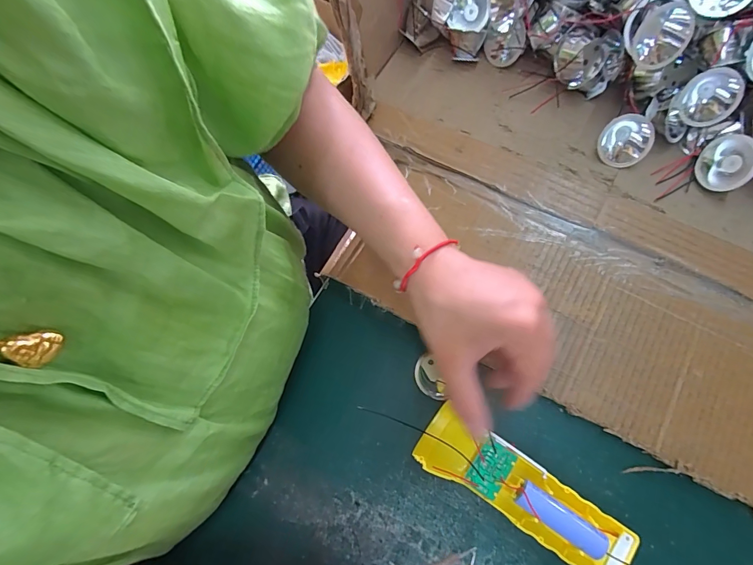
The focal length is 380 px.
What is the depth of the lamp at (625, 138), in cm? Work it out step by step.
Opposite edges: (597, 141), (654, 141)
Real span ≈ 5.3 cm
Apparent span = 654 − 597 = 57 px
Depth = focal length × real span ÷ apparent span = 380 × 5.3 ÷ 57 = 35.3 cm
